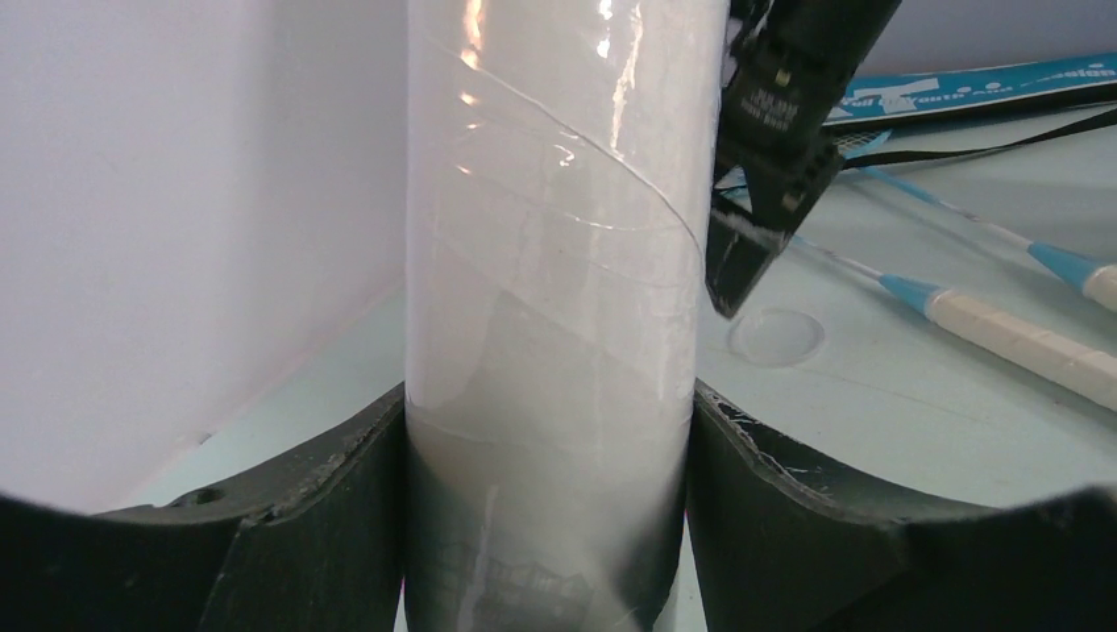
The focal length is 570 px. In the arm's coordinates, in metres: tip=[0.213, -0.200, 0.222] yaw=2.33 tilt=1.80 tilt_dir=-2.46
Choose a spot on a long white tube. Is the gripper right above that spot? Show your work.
Long white tube: at (564, 121)
Where the gripper would land: below the picture
Gap right in the picture ≈ 0.028 m
Gap up in the picture ≈ -0.020 m, ignoring height (the point only appears above the landing spot because of the viewpoint)
Picture right, in the arm's axes = (cos(yaw), sin(yaw)) = (cos(2.33), sin(2.33)) = (-0.688, 0.725)
Picture up, in the arm's axes = (-sin(yaw), cos(yaw)) = (-0.725, -0.688)
Move = gap right × picture right + gap up × picture up = 0.028 × (-0.688, 0.725) + (-0.020) × (-0.725, -0.688) = (-0.005, 0.034) m
New position = tip + move = (0.213, -0.200) + (-0.005, 0.034) = (0.208, -0.166) m
Distance to move = √((-0.005)² + 0.034²) = 0.034 m
Lined up (within 0.02 m)? 0.034 ≥ 0.02, so no
